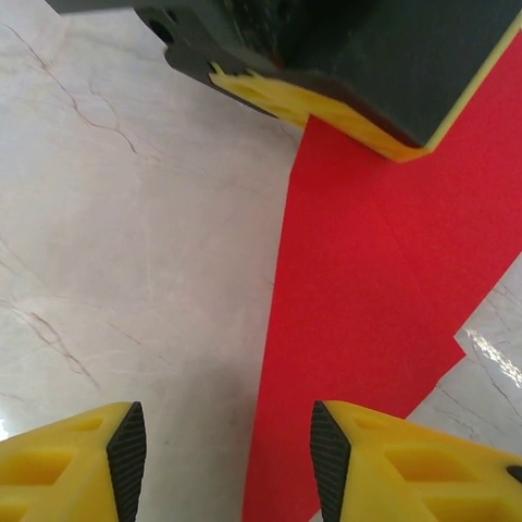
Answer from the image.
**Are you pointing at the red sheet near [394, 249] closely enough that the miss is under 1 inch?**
no

